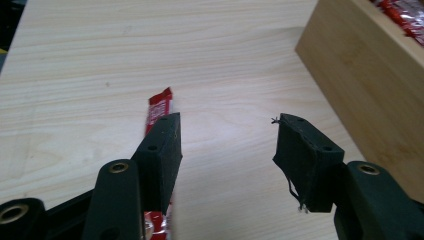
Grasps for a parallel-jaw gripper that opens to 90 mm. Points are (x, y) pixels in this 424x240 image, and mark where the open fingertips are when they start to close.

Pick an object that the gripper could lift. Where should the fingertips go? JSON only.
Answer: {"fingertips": [[157, 80], [166, 142]]}

